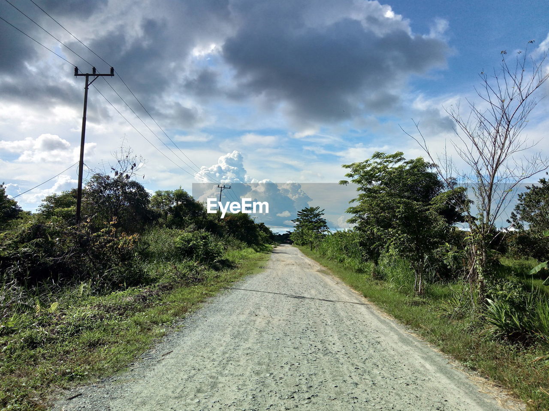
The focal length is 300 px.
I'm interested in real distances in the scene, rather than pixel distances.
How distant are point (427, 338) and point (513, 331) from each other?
117 cm

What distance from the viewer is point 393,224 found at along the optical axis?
8.45 meters

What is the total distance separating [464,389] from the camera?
124 inches

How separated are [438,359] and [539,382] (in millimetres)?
1014

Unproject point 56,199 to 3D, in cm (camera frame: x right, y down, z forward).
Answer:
(-1593, -42, 2166)

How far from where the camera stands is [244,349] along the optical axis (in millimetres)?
4008

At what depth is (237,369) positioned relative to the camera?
338cm

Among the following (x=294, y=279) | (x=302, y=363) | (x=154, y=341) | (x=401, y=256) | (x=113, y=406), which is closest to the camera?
(x=113, y=406)

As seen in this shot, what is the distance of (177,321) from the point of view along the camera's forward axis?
5.31 meters

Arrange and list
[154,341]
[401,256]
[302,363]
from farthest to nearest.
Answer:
[401,256] → [154,341] → [302,363]

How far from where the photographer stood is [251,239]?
115 feet

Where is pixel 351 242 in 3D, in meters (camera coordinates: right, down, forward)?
(4.13, 1.96, 15.80)

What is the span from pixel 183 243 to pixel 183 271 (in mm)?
2850

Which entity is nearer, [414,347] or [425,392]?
[425,392]

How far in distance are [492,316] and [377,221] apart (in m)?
6.10

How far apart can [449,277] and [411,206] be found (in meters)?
4.54

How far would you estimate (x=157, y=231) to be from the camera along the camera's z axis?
1475cm

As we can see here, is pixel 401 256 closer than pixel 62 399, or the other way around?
pixel 62 399

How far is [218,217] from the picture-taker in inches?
1296

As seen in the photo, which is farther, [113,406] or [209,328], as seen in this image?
[209,328]

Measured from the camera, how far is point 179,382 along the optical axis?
3062 millimetres

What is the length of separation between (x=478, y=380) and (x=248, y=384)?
8.66 feet

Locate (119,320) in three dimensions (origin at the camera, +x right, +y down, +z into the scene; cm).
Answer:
(-270, 200, 514)
